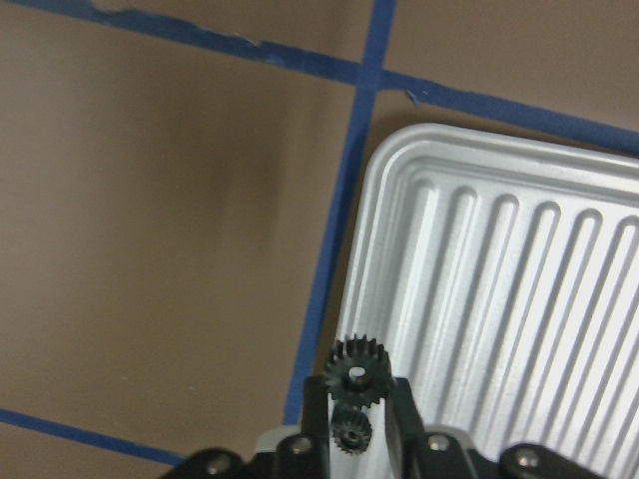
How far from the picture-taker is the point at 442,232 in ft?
0.802

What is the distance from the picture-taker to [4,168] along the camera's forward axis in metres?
0.253

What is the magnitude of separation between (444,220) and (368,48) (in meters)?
0.094

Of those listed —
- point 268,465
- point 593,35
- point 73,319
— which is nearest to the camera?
point 268,465

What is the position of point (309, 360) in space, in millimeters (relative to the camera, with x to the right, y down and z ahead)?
(-7, 72, 274)

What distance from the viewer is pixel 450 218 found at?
242mm

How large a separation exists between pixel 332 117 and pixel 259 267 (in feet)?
0.301

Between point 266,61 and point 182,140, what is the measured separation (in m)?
0.059

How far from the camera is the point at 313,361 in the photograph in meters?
0.274

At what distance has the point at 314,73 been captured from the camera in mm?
228

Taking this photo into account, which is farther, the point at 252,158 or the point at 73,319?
the point at 73,319

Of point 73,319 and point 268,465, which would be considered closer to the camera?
point 268,465

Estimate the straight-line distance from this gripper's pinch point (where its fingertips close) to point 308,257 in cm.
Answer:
11.0

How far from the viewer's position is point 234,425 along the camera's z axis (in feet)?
0.965

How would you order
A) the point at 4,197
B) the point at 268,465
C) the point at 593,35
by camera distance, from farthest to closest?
the point at 4,197 → the point at 593,35 → the point at 268,465

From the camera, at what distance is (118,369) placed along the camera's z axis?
0.287 metres

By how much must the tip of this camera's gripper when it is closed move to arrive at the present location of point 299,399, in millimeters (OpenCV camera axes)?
(-26, 40, 124)

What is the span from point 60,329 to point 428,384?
223mm

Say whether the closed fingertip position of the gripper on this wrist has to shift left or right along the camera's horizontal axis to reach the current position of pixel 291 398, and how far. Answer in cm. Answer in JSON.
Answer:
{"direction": "left", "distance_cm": 3.0}

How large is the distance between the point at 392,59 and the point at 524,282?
0.134 m

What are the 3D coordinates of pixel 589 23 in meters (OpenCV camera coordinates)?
(0.126, -0.101, 0.216)

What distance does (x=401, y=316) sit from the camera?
258 mm

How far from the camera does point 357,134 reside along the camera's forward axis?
23.5 cm

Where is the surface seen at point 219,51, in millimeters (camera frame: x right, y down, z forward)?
(-50, -92, 227)

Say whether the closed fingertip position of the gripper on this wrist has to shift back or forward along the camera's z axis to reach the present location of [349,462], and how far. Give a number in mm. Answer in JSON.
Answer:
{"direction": "back", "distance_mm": 53}

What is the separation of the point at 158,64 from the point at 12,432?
0.261 metres

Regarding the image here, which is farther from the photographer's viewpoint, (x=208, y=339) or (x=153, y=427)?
(x=153, y=427)
